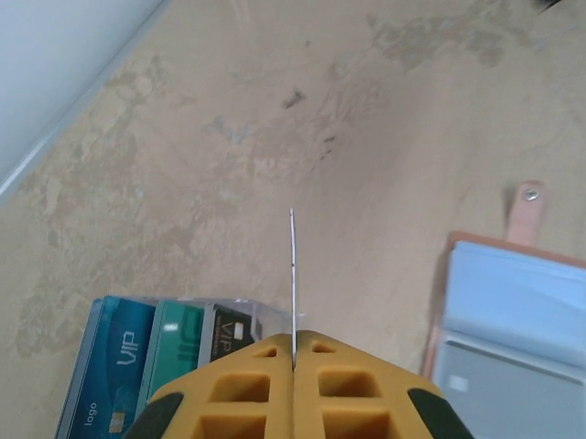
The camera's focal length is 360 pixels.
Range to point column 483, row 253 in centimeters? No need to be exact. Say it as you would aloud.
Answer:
twenty-eight centimetres
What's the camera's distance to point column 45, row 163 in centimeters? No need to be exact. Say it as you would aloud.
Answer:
forty-two centimetres
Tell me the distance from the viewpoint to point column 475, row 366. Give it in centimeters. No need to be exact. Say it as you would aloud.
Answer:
twenty-four centimetres
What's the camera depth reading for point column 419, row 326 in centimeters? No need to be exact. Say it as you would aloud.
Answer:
twenty-seven centimetres
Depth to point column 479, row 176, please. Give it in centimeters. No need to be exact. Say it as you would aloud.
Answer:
thirty-two centimetres
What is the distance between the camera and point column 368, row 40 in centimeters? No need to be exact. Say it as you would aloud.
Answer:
forty-four centimetres
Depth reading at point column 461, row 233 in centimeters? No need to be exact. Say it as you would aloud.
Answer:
thirty centimetres
